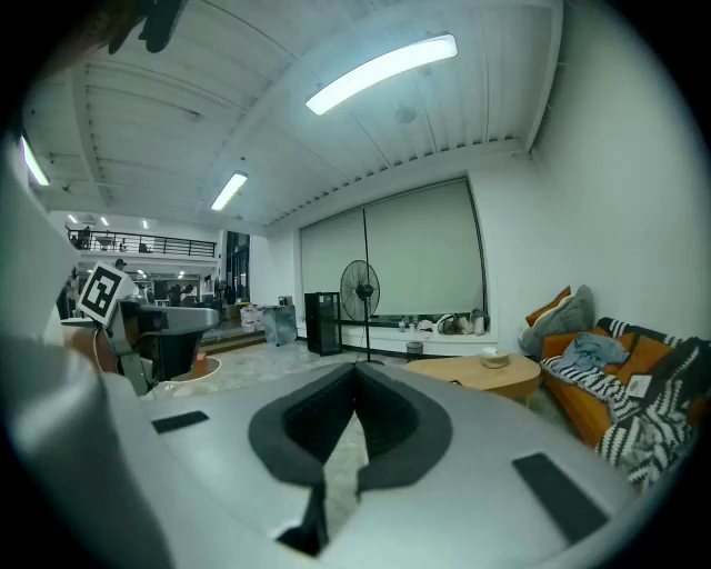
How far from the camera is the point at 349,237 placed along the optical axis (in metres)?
3.01

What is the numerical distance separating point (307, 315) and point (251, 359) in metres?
1.19

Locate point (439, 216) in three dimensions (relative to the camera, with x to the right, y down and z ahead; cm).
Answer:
(121.0, -95.6, 220.6)

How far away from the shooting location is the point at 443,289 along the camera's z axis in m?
2.20

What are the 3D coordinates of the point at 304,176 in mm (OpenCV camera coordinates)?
(-794, -1659, 2328)

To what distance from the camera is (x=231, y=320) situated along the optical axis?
4.09 metres

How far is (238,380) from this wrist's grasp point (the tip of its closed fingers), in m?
2.44

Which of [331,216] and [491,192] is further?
[331,216]

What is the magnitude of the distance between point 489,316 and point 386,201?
7.464 feet

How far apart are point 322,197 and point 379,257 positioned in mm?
1646

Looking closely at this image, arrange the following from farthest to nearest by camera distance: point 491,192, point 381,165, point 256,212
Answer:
point 256,212
point 381,165
point 491,192

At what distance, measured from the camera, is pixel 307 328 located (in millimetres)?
2792

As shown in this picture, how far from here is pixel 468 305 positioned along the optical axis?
6.671 feet

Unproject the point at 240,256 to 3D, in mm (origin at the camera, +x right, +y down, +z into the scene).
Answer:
(-4504, -1016, 5813)

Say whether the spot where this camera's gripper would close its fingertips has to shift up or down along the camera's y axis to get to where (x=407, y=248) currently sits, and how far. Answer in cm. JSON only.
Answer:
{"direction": "up", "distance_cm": 56.4}

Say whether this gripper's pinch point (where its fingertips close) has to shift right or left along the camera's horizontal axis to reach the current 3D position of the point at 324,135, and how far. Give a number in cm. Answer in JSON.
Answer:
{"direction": "left", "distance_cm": 35.3}

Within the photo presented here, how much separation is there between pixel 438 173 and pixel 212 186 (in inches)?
135.56

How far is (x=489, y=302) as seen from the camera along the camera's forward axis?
1751 millimetres

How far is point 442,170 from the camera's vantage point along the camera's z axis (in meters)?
1.93

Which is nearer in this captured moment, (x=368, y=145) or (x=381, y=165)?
(x=368, y=145)

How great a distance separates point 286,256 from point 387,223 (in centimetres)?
240.5

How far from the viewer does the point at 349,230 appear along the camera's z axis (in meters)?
3.01

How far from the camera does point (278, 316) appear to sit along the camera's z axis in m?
3.13

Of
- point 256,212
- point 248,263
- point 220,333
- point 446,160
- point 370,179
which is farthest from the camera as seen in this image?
point 248,263

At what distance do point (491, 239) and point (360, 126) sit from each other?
2028mm

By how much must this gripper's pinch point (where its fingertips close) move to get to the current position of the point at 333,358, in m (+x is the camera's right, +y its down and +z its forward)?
(-0.331, 1.122, 2.348)

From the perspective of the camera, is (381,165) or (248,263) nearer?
(381,165)
